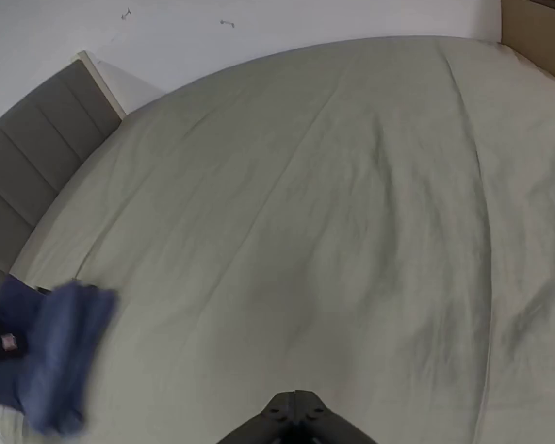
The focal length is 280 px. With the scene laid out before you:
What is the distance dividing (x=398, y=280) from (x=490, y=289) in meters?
0.074

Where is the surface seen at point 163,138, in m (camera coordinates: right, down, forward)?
(-0.253, -0.196, 0.580)

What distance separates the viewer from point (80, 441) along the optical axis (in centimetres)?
16.6

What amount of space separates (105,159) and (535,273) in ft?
2.964

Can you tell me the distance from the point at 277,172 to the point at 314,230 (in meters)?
0.110

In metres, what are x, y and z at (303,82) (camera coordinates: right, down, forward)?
(0.051, -0.299, 0.544)

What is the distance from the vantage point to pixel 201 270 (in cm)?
26.2

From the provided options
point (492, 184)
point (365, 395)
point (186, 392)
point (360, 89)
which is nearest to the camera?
point (365, 395)

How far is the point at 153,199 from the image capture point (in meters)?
0.398

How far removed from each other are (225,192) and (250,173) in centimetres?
3.9

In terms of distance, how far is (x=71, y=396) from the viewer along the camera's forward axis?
199 millimetres

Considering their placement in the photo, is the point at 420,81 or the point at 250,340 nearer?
the point at 250,340

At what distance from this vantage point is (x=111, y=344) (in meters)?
0.237

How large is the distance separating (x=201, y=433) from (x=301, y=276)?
0.147m

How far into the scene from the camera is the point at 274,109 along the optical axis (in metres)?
0.474

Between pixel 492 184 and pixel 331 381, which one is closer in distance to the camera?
pixel 331 381

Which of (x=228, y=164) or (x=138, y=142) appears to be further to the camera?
(x=138, y=142)

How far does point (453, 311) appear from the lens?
0.160 meters

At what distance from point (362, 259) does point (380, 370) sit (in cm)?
9.0

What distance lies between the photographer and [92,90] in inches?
35.73

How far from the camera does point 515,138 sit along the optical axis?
26.4 cm

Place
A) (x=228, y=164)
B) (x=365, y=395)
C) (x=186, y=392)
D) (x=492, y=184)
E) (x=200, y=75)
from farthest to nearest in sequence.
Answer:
(x=200, y=75)
(x=228, y=164)
(x=492, y=184)
(x=186, y=392)
(x=365, y=395)

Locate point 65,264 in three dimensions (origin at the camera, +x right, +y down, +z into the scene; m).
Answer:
(-0.370, 0.052, 0.387)
